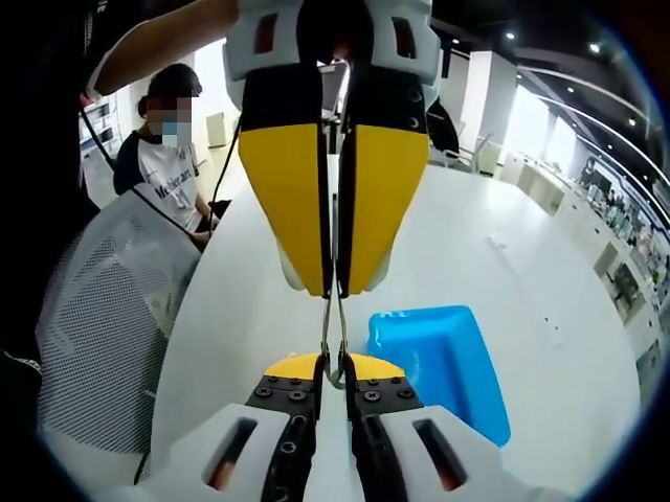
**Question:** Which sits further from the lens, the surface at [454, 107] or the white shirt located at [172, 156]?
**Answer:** surface at [454, 107]

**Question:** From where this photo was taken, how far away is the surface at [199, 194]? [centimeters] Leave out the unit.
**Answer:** 77.7

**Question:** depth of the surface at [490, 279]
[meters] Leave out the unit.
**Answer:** 0.323

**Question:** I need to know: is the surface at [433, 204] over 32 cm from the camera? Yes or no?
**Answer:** yes

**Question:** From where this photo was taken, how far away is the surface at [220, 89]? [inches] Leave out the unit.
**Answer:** 107.4

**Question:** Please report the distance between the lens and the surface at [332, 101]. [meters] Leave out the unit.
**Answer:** 0.693

